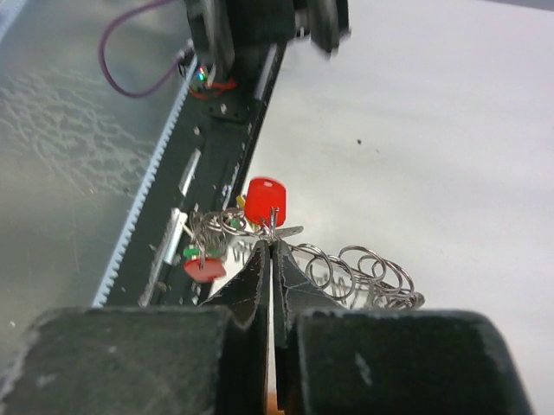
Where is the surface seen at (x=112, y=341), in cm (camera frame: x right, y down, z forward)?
(-1.6, 1.3, 3.2)

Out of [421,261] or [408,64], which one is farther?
[408,64]

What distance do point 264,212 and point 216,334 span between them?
0.436 feet

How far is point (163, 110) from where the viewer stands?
0.519 meters

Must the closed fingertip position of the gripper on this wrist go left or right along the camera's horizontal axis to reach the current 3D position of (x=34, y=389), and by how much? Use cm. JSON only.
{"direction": "left", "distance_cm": 2.0}

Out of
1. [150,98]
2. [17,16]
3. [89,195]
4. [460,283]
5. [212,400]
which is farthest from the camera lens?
[17,16]

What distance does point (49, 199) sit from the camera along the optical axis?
0.469 meters

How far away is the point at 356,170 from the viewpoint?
0.486m

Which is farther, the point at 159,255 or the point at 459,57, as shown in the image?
the point at 459,57

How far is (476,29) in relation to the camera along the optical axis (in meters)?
0.574

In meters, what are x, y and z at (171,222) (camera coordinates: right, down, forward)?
(-0.142, 0.019, 0.457)

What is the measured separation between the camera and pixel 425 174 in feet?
1.585

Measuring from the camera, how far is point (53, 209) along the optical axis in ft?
1.521

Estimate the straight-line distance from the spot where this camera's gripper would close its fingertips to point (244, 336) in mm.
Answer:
106

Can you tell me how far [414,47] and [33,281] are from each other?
0.669 m

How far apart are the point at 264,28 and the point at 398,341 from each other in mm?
202

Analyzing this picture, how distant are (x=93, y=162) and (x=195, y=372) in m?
0.532

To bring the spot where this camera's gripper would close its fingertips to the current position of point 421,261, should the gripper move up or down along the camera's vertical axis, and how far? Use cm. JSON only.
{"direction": "down", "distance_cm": 5.3}

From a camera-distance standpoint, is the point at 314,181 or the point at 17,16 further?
the point at 17,16

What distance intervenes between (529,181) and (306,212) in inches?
12.75

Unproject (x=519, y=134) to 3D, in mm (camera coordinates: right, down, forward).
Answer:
(367, -112, 505)

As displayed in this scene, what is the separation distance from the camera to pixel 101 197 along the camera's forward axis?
47.0 cm

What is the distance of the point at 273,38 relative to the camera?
0.199 metres

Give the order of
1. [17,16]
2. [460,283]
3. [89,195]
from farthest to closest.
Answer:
[17,16] → [89,195] → [460,283]

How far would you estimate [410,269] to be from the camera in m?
0.438

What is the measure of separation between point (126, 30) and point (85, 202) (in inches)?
12.48

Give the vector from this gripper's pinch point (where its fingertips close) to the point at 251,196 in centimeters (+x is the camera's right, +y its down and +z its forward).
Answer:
(-1.1, -2.3, 2.0)
